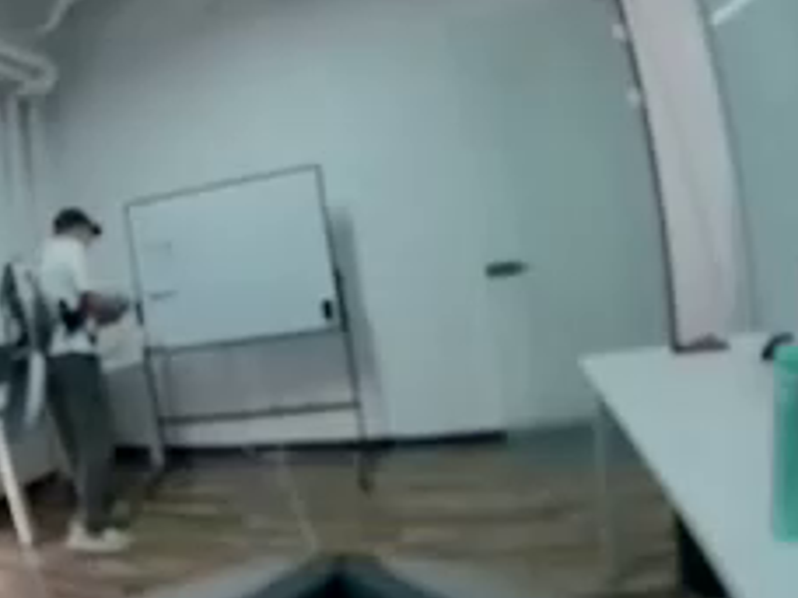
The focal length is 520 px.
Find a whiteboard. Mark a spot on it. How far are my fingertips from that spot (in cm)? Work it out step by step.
Where the fingertips would meet: pixel (306, 550), depth ≈ 10.7 cm
Whiteboard: pixel (236, 260), depth ≈ 274.7 cm
Forward = object depth - fingertip depth = 274.7 - 10.7 = 264.0 cm
Right of the fingertips ≈ -53.9 cm
Down from the fingertips ≈ -28.6 cm
Straight-line distance = √(forward² + right² + down²) = √(264.0² + (-53.9)² + (-28.6)²) = 271.0 cm
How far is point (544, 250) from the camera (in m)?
2.62
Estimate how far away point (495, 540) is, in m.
1.98
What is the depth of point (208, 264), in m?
2.70
